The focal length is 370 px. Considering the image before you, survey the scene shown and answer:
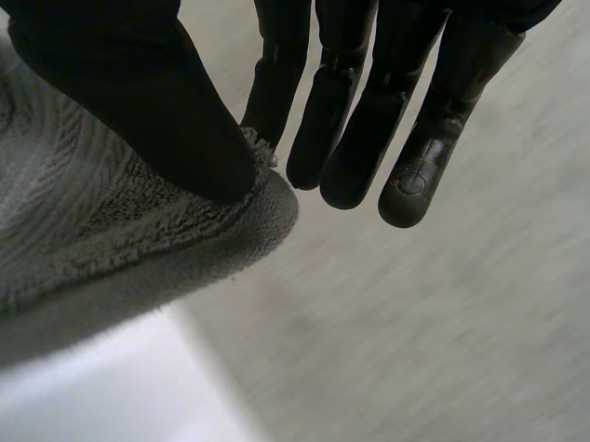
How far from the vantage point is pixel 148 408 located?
0.444 m

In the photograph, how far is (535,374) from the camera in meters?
0.506

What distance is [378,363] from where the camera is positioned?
546mm

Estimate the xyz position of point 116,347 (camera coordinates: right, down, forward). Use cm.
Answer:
(-22.4, 15.9, 45.7)

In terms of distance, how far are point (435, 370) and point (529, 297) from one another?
168 millimetres

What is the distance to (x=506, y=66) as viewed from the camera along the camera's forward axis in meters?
0.532

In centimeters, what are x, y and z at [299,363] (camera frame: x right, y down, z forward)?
(0.6, 22.0, 56.8)

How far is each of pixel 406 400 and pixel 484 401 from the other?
0.349 feet

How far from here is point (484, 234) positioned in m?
0.527

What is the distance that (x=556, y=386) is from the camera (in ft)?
1.642

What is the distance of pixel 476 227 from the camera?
0.529 m

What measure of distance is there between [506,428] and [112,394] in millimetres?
519

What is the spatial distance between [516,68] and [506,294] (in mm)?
327

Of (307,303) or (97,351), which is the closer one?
(97,351)

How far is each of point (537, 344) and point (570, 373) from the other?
0.053 metres

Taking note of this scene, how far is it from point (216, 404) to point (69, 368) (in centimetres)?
24.5

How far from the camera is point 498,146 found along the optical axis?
20.82 inches

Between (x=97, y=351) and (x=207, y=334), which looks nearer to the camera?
(x=97, y=351)

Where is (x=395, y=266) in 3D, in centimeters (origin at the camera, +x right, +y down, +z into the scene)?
(15.0, 6.8, 54.8)

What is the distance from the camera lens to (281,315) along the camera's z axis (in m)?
0.576
